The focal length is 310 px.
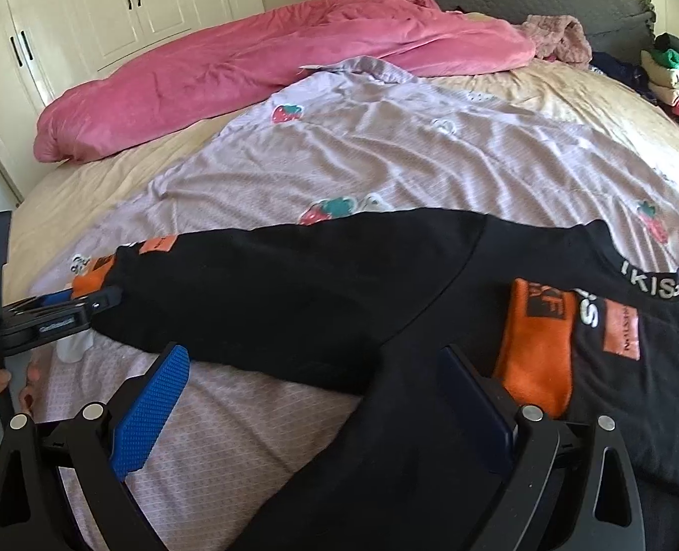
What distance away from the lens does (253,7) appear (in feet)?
5.854

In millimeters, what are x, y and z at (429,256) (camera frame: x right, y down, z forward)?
(65, -13, 215)

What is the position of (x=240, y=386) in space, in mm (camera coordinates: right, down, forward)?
(-61, 70, 177)

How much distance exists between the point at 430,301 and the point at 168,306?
0.638ft

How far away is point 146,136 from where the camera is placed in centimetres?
55.2

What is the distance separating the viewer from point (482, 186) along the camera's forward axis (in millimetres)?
274

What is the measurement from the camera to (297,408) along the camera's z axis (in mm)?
165

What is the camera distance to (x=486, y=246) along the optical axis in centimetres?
21.5

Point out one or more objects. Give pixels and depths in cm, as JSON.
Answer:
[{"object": "black sweater", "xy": [316, 293], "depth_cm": 20.4}]

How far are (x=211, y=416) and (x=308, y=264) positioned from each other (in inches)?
4.99

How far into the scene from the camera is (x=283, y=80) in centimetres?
57.3

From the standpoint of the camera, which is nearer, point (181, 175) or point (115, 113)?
point (181, 175)

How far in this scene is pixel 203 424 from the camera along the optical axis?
159 millimetres

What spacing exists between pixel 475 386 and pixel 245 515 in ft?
0.459

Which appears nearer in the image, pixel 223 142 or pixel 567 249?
pixel 567 249

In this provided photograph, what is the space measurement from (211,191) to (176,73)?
0.583 metres

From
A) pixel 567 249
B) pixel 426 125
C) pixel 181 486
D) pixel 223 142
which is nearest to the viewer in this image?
pixel 181 486

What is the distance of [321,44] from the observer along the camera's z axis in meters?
0.556
